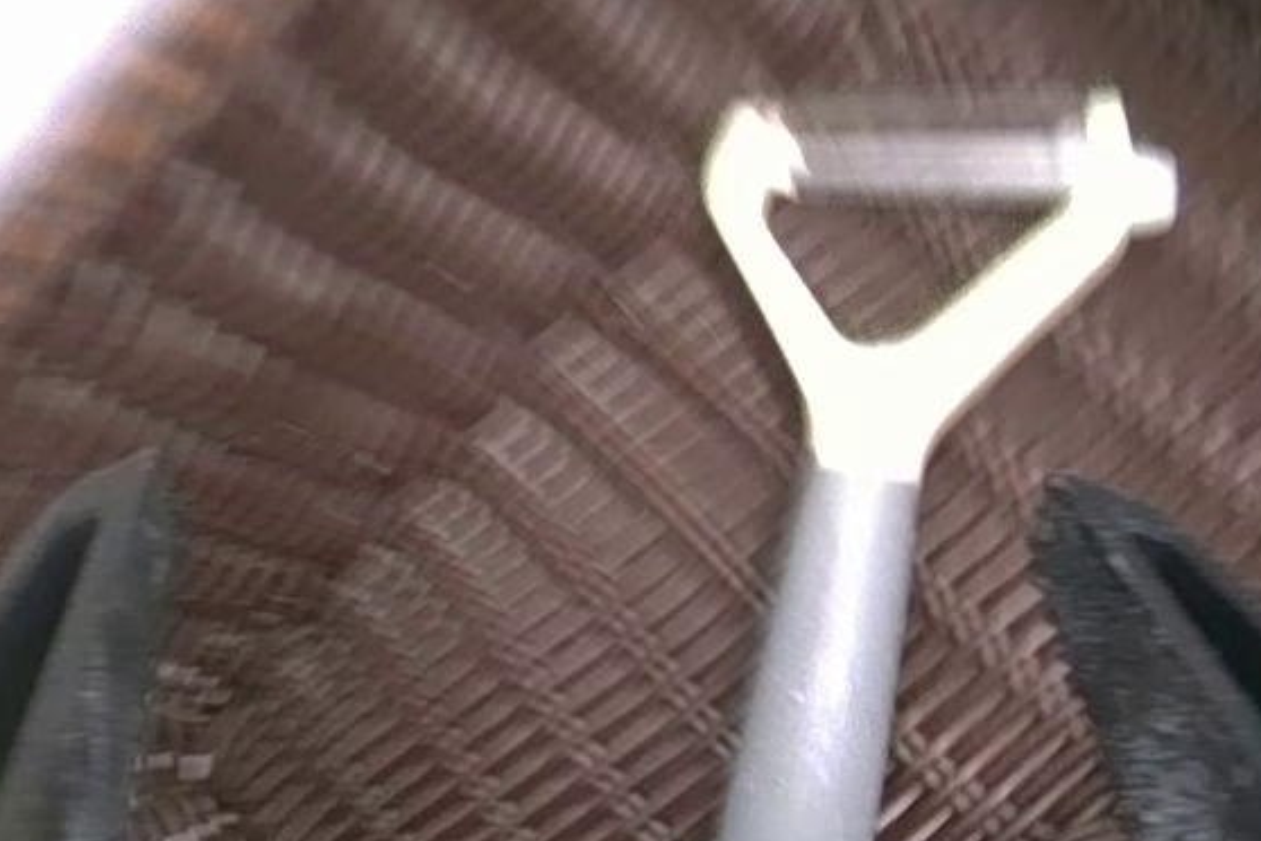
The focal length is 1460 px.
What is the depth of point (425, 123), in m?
0.221
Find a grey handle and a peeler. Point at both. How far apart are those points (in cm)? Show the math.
Grey handle: at (796, 821), depth ≈ 22.3 cm
Peeler: at (866, 148), depth ≈ 25.6 cm
Difference in the image plane ≈ 11.4 cm
Depth difference = 25.6 − 22.3 = 3.3 cm
Straight-line distance = √(difference in the image plane² + depth difference²) = √(11.4² + 3.3²) = 11.9 cm
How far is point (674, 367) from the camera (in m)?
0.268
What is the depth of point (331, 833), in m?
0.288
